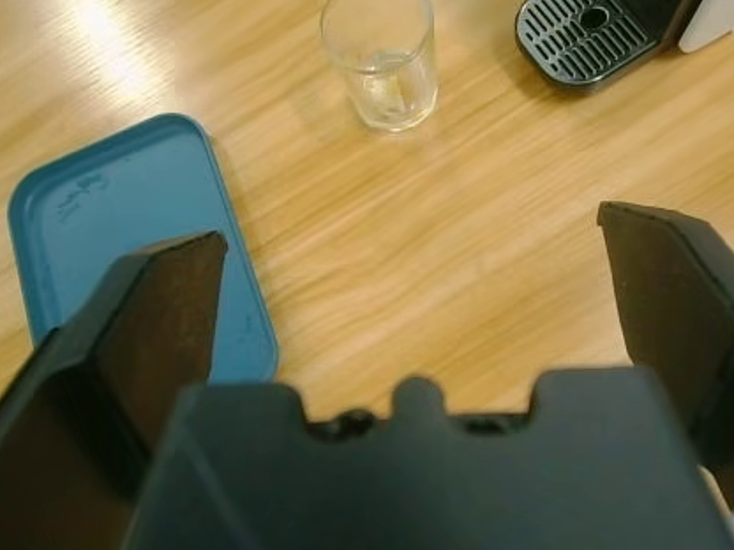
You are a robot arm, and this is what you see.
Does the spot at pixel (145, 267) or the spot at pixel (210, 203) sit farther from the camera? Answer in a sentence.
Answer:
That would be the spot at pixel (210, 203).
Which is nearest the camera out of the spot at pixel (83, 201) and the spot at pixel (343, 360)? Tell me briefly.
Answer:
The spot at pixel (343, 360), it seems.
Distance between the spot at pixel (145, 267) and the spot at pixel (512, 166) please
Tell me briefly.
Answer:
Close to 32.1 cm.
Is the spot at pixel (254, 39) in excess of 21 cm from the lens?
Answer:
yes
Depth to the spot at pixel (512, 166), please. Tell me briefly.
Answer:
Maybe 37.2 cm.
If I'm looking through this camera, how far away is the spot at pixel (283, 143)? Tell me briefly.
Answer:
41.3 cm, roughly.
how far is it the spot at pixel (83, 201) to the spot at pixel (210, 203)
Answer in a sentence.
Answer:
That's roughly 10.7 cm.
